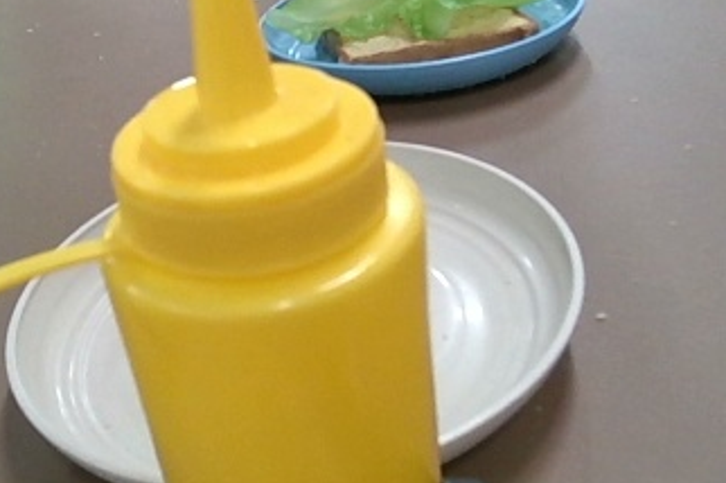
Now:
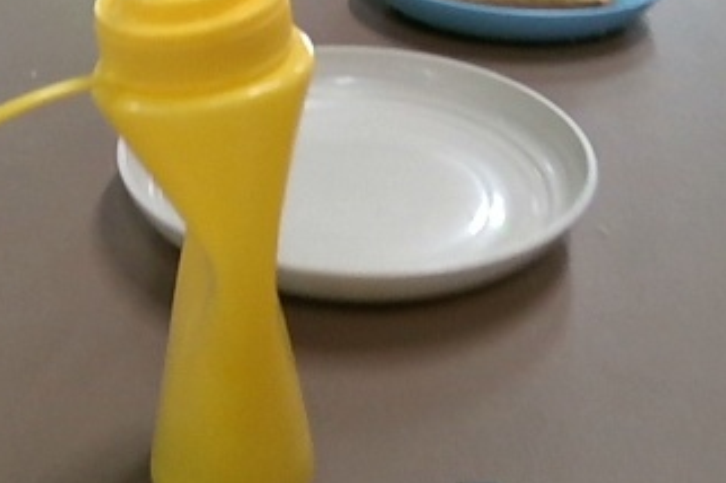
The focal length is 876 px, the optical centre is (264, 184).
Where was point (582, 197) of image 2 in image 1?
[575, 292]
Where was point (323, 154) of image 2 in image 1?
hidden
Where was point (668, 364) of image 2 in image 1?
out of view
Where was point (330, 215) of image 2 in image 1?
hidden
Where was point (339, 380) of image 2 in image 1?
out of view
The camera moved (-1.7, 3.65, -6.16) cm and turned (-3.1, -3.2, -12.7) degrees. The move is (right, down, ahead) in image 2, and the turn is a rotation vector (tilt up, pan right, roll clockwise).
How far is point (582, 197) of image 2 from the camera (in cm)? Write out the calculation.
Same point in image 1: (575, 292)
Lens distortion: small
Without the rotation = (575, 292) rotated by (3.1, 3.2, 12.7) degrees = (602, 318)
Shift in y = 318 - 197 = 121 px
Pixels from centre = 318 - 184 = 134 px
Depth = (focal length * move down - pixels from centre * move ahead) / shift = (876 * 3.65 - 134 * (-6.16)) / 121 = (3197.4 - (-825.44)) / 121 = 4022.84 / 121 = 33.2 cm
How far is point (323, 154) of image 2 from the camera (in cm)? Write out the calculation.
Same point in image 1: hidden, so can't triangulate
Estimated depth: about 39.7 cm
